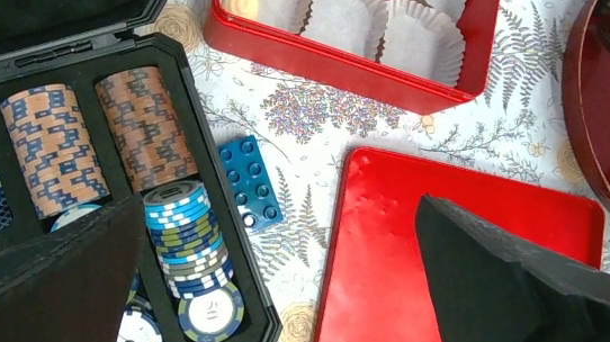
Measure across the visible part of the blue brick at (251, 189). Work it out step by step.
True size ≈ 6.4 cm
Endpoints: (233, 138), (265, 225)
Size in pixels = √((265 - 233)² + (225 - 138)²) = 93 px
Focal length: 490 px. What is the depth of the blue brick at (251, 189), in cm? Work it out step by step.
Distance = focal length · true size / size in pixels = 490 · 6.4 / 93 = 33.7 cm
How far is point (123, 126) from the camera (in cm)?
27.4
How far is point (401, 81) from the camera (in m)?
0.336
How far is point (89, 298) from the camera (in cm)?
10.8
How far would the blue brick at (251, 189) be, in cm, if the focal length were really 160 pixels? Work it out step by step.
Distance = focal length · true size / size in pixels = 160 · 6.4 / 93 = 11.0 cm
